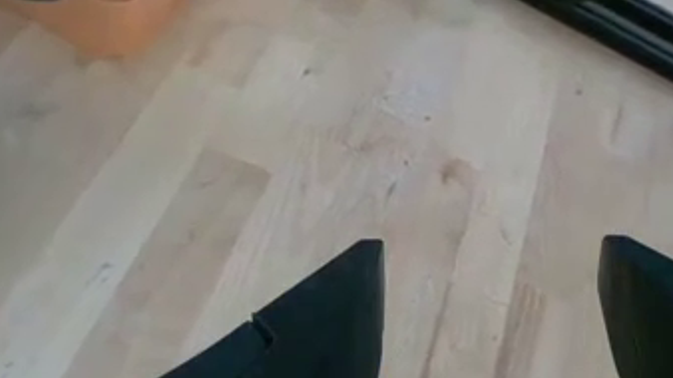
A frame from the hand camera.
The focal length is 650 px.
distance from camera to the point at 225,94 ... 46.5 cm
the point at 295,42 vs the point at 636,8 farther ... The point at 636,8
deeper of the point at 462,18 and the point at 126,223 ... The point at 462,18
